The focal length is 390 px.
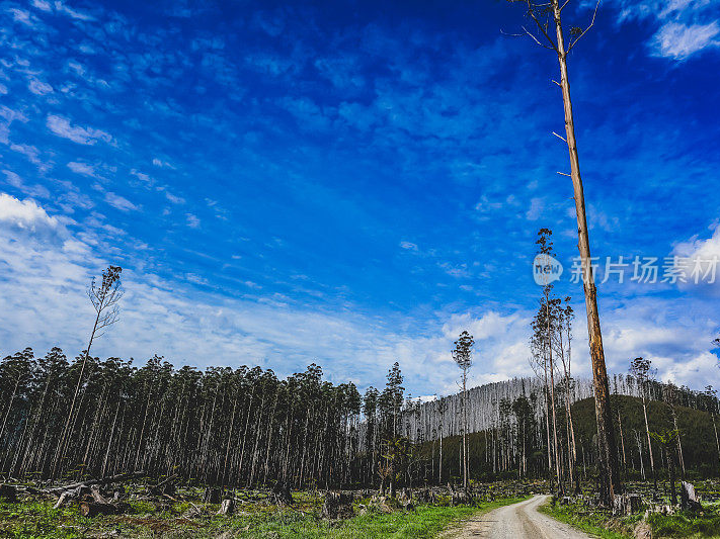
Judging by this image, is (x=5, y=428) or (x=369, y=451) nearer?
(x=5, y=428)

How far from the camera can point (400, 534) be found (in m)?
11.8

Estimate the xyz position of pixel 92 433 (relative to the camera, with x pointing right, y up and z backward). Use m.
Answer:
(-39.27, -24.20, -56.95)

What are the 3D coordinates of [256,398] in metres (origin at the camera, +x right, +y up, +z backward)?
(-16.24, -20.43, -61.28)

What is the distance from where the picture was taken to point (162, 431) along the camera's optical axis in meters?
66.4

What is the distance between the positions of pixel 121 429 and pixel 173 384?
10980 mm

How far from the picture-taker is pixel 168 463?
6446 centimetres

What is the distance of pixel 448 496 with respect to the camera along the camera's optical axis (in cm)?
3380

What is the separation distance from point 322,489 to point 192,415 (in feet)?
88.8

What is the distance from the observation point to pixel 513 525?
15138 mm

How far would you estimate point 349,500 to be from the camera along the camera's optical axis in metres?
21.7

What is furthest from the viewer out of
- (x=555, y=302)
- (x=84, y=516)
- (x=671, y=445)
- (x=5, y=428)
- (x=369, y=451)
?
(x=369, y=451)

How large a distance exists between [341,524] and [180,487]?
29.9m

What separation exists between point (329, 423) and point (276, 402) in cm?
1162

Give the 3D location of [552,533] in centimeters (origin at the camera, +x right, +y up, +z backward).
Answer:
(619, -857, -1284)

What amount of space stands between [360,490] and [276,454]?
28758 mm

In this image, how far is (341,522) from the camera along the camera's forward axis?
53.9ft

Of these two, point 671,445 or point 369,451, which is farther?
point 369,451

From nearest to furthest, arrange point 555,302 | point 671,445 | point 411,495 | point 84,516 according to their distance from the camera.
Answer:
point 84,516 < point 671,445 < point 411,495 < point 555,302

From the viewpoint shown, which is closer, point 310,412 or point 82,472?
point 82,472

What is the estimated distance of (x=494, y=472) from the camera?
76260 mm

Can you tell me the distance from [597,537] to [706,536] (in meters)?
3.23

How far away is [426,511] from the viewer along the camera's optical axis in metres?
21.1
